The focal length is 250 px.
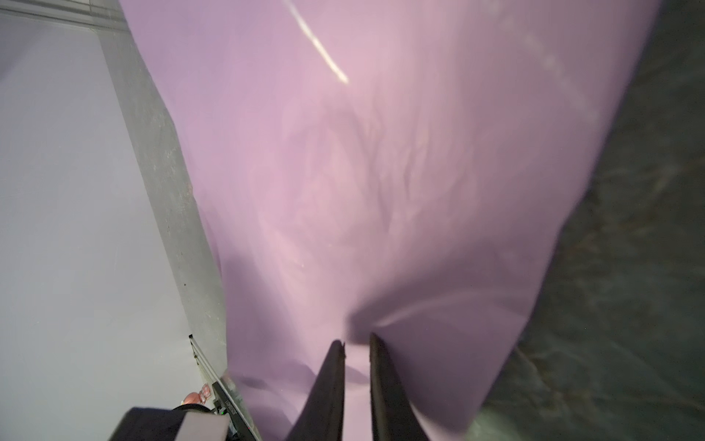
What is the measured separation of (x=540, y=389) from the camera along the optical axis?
0.067 metres

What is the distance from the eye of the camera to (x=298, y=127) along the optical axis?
6.4 cm

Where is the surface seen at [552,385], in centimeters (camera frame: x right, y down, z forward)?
(5.1, 4.2, 6.5)

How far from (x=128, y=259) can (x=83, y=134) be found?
26.3cm

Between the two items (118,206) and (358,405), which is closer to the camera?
(358,405)

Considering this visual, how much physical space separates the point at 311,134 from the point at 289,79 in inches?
0.51

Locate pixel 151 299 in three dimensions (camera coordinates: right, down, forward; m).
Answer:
(-0.486, 0.193, 0.587)

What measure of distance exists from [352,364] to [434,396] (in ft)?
0.133

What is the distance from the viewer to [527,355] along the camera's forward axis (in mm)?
67

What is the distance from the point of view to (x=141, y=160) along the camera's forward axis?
1.691ft

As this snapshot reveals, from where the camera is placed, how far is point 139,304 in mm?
573

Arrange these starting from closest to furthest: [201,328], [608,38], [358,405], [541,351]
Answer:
[608,38] < [541,351] < [358,405] < [201,328]

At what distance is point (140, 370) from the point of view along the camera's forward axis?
23.09 inches

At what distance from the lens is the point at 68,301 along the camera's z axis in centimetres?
50.2

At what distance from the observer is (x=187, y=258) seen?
1.326 feet

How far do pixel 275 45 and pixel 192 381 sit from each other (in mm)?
856

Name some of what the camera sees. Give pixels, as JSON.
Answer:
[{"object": "paper", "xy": [381, 172]}]

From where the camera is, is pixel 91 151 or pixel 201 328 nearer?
pixel 201 328
